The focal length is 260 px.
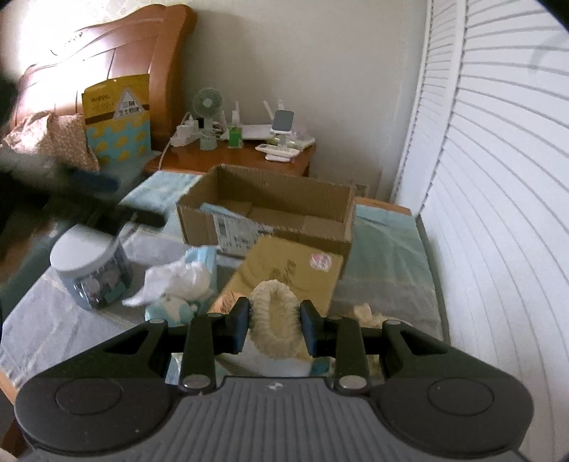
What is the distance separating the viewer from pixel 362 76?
760 mm

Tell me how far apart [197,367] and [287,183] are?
0.37 m

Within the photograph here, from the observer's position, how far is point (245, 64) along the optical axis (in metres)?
0.83

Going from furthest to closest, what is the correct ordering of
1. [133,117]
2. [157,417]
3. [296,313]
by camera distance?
[133,117], [296,313], [157,417]

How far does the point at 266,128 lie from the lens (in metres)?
0.90

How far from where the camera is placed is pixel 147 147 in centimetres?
86.4

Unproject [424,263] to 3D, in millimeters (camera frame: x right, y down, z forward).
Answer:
(226, 28, 358)

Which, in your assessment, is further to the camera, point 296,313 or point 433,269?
point 433,269

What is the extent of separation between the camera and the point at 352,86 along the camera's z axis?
0.79 metres

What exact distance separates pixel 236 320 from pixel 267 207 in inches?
13.76

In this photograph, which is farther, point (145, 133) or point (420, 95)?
point (145, 133)

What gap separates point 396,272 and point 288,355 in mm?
261

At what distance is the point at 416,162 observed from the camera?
67.4 cm

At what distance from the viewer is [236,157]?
0.78 meters

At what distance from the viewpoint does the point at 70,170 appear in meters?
0.19

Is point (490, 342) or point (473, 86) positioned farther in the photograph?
point (473, 86)

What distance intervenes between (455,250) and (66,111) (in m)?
1.65

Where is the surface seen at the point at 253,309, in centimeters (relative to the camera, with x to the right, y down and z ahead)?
(-1.2, 3.3, 13.4)

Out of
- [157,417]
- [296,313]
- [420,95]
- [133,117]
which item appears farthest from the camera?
[133,117]

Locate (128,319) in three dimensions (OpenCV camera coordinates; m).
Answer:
(-0.171, 0.087, 0.265)

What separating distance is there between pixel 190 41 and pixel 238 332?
1.16 m

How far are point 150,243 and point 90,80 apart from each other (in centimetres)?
113.1

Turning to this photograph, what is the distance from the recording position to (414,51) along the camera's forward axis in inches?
24.61
